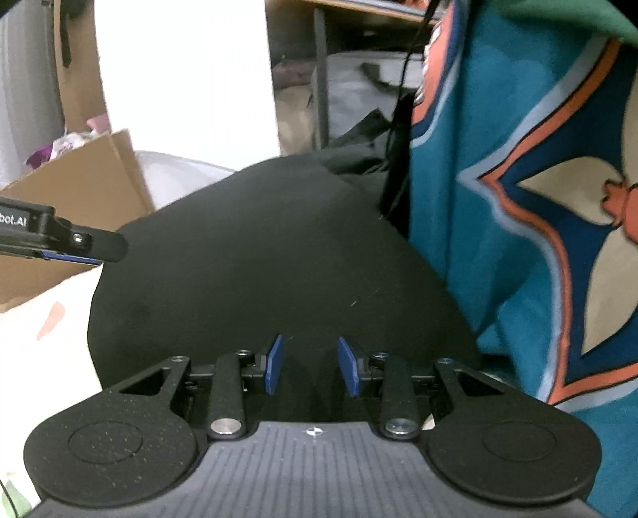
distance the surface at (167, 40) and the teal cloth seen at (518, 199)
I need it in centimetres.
42.5 centimetres.
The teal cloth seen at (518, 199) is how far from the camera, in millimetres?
133 millimetres.
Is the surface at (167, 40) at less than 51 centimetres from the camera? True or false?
True.
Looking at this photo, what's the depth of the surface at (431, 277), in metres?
0.223 metres.
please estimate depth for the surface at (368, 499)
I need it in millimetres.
37 millimetres.
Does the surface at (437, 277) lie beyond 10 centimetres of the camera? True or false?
True.
